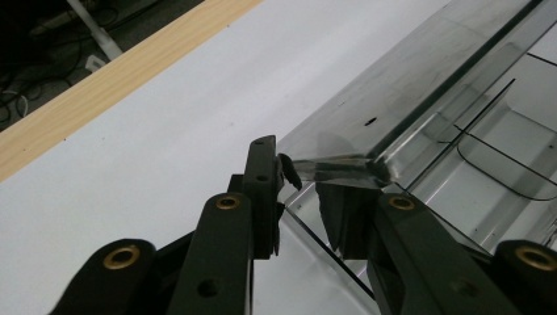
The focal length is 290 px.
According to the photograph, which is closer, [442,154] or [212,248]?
[212,248]

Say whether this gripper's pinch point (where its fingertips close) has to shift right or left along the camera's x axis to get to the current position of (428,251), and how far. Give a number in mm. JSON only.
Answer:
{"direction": "right", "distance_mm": 22}

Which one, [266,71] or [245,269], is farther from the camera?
[266,71]

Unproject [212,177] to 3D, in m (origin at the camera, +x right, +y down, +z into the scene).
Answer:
(-0.052, 0.016, 0.221)

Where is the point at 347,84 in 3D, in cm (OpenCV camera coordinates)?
(6.0, -6.4, 24.8)

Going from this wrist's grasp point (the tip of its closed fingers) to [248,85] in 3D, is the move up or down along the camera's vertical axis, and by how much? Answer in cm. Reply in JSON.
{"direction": "up", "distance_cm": 7.4}

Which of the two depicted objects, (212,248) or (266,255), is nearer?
(212,248)

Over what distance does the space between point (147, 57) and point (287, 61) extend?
18.0cm

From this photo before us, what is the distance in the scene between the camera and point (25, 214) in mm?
229

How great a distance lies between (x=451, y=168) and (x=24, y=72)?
1782 mm

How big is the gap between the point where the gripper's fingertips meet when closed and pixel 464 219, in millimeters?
130

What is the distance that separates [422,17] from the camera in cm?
27.6

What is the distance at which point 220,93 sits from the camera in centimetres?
26.4

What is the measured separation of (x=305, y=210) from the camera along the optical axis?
0.648 feet

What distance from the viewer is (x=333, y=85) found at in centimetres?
24.9

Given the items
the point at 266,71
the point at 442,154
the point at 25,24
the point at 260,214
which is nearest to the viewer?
the point at 260,214

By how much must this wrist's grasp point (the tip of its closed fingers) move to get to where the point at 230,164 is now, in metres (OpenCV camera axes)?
(-0.048, -0.002, 0.112)

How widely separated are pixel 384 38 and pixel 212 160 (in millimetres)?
196

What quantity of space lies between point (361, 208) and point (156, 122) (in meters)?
0.225

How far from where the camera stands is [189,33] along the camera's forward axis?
351 mm

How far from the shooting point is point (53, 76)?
1286 mm

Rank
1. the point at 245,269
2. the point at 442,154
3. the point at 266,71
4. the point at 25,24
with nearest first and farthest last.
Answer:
1. the point at 245,269
2. the point at 442,154
3. the point at 266,71
4. the point at 25,24

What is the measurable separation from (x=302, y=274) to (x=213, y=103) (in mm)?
165

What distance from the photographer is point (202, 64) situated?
28.7cm

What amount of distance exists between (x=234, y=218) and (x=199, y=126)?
0.193 metres

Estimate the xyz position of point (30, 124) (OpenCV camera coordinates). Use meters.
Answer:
(-0.273, -0.037, 0.312)

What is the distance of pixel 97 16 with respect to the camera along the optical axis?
1.537 m
